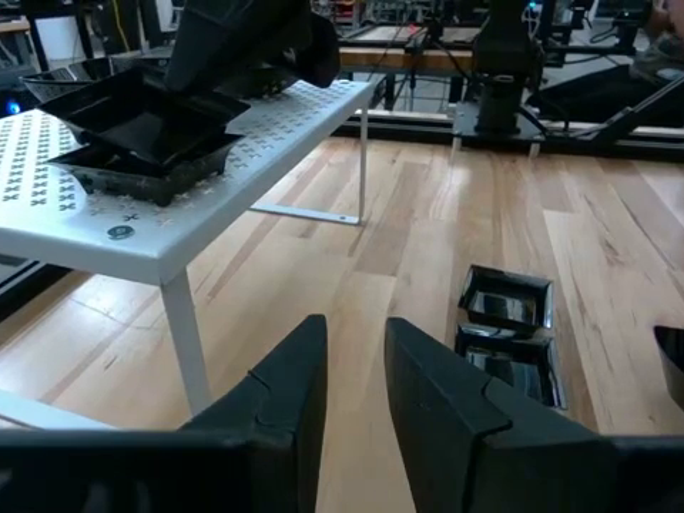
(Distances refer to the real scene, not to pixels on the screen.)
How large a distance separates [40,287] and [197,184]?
0.255 metres

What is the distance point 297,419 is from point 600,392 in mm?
285

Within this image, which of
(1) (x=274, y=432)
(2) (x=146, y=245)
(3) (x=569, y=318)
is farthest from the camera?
(3) (x=569, y=318)

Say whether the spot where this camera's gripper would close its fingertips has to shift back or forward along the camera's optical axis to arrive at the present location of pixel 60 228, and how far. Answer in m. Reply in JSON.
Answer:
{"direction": "forward", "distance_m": 0.061}

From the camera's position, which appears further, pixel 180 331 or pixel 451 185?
pixel 451 185

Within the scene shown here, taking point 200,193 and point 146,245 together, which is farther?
point 200,193

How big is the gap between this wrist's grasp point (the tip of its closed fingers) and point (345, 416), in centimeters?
17.2

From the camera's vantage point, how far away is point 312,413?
0.067m

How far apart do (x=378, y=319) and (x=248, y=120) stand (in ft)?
0.556

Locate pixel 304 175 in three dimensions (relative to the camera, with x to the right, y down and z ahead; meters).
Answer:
(-0.050, -0.104, 0.599)

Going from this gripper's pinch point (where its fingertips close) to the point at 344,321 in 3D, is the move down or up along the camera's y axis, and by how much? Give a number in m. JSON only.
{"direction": "down", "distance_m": 0.028}

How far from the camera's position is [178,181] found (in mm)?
193

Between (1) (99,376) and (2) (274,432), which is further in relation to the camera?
(1) (99,376)

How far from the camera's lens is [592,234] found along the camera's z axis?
464 mm

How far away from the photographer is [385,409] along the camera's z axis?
0.272 meters

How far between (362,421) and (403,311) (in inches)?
4.31

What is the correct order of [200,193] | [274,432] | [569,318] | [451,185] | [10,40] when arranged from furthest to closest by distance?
[10,40] → [451,185] → [569,318] → [200,193] → [274,432]

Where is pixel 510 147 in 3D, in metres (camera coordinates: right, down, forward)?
(0.244, -0.158, 0.680)

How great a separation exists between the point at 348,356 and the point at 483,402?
0.247m

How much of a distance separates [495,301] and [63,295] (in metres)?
0.345

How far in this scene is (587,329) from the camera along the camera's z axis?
1.108 feet

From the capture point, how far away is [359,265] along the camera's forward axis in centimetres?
41.0

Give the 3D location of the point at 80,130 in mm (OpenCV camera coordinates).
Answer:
(-119, -58, 205)

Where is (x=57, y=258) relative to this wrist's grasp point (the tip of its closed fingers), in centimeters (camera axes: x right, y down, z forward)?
(-11.2, -1.9, 5.8)

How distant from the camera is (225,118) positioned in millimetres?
226

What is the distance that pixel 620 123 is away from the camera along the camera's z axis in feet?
2.105

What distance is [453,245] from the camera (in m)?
0.442
